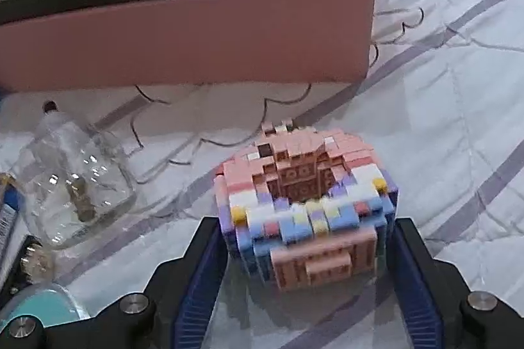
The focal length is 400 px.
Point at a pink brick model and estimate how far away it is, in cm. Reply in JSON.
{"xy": [306, 203], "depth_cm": 9.1}
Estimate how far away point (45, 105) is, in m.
0.132
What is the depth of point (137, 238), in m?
0.106
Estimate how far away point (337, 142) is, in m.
0.104
